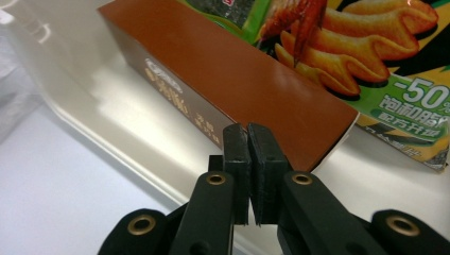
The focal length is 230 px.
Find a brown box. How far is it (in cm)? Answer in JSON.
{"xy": [249, 80], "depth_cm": 12.7}
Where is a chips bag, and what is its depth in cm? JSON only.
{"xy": [382, 58], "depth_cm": 11.5}
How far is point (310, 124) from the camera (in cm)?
10.6
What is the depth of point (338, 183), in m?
0.15
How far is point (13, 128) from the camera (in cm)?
18.0
